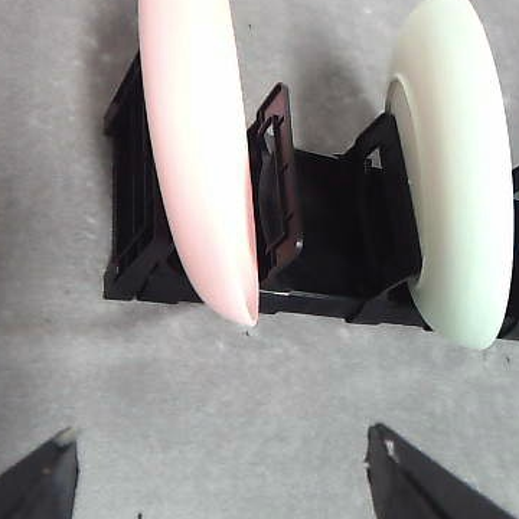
how far is the hand from the black rack at (336, 235) at the finger tips
[A] 563mm [B] 334mm [C] 198mm
[B] 334mm
